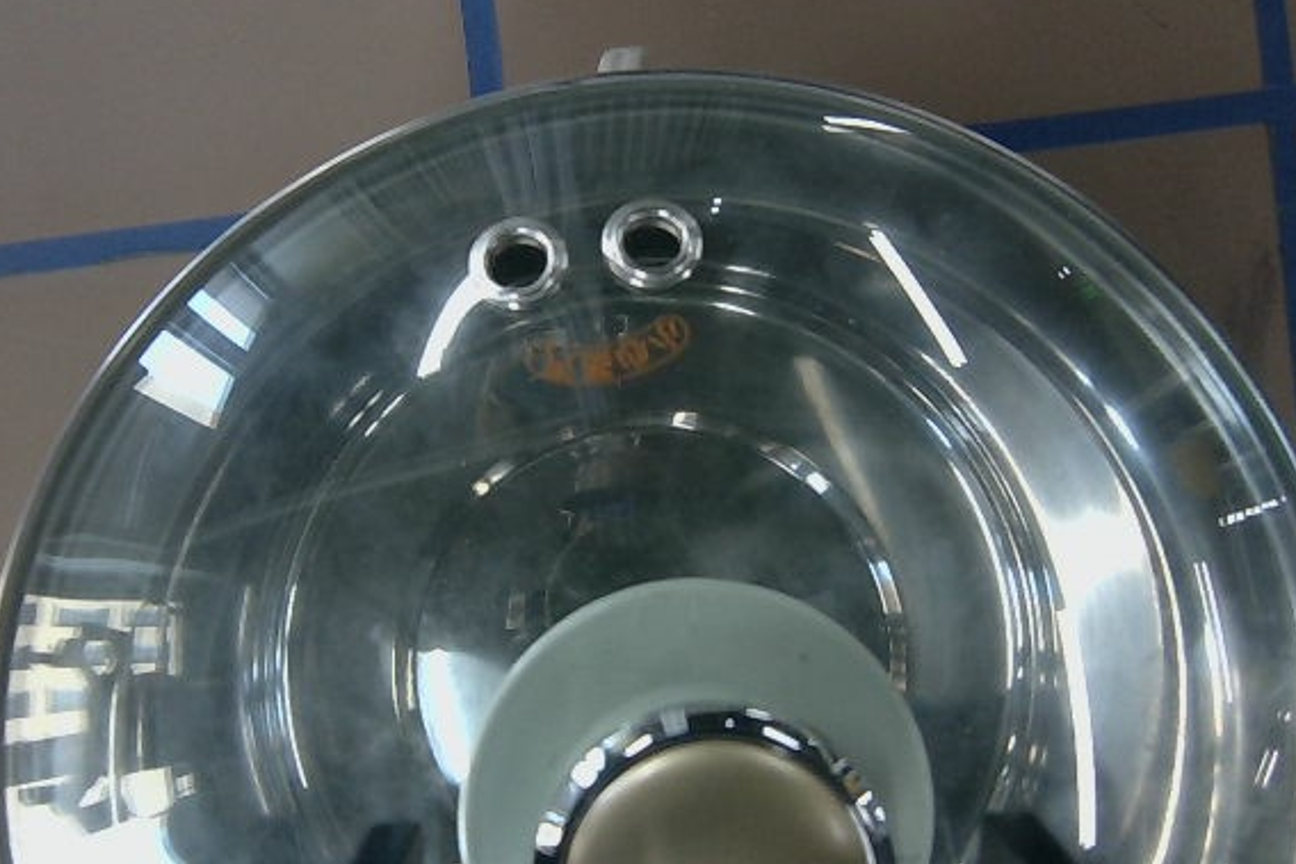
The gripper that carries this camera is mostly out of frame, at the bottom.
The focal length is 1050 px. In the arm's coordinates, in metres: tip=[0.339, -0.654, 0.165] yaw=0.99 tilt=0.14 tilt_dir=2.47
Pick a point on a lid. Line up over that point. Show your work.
Lid: at (334, 381)
Where the gripper would land: (696, 851)
Error right in the image ≈ -0.065 m
Error up in the image ≈ 0.078 m
Image right, in the arm's axes = (cos(yaw), sin(yaw)) = (cos(0.99), sin(0.99)) = (0.549, 0.836)
Image up, in the arm's axes = (-sin(yaw), cos(yaw)) = (-0.836, 0.549)
Move = error right × image right + error up × image up = -0.065 × (0.549, 0.836) + 0.078 × (-0.836, 0.549) = (-0.101, -0.012) m
New position = tip + move = (0.339, -0.654) + (-0.101, -0.012) = (0.238, -0.666) m
Length of the move = √((-0.101)² + (-0.012)²) = 0.102 m
Lined up before the move (within 0.02 m)? 0.102 ≥ 0.02, so no
